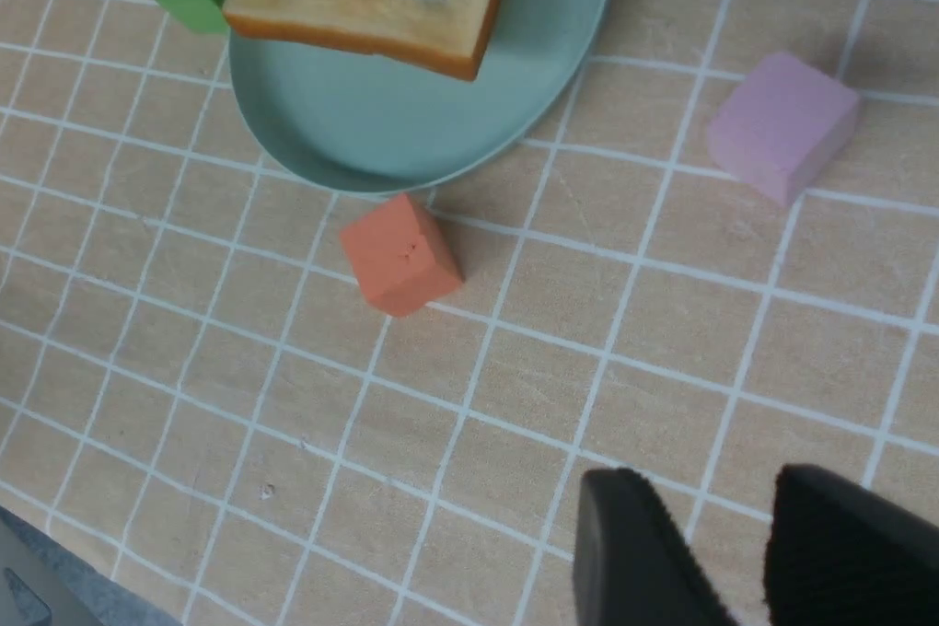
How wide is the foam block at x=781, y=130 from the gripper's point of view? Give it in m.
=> About 0.042 m across.
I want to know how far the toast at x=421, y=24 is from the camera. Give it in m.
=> I'd say 0.345 m.
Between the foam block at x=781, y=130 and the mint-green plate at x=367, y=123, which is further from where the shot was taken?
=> My answer is the mint-green plate.
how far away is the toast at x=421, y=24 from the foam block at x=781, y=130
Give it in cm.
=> approx 14.5 cm
